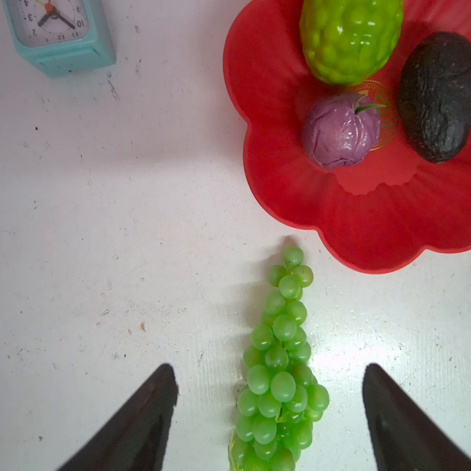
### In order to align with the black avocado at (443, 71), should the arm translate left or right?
right

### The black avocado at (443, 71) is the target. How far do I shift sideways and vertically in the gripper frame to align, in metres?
right 0.131 and up 0.100

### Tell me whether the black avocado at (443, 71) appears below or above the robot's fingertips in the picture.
Above.

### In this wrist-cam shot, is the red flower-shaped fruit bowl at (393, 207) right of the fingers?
Yes.

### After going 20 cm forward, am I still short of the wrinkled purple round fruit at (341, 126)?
No.

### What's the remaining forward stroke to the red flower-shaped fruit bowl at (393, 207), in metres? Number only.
0.160

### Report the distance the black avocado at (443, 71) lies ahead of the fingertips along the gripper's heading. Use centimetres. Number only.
16.2

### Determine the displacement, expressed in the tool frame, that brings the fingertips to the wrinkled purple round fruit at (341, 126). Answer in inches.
right 2.1, up 2.6 and forward 5.5

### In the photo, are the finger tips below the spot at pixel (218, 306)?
Yes.

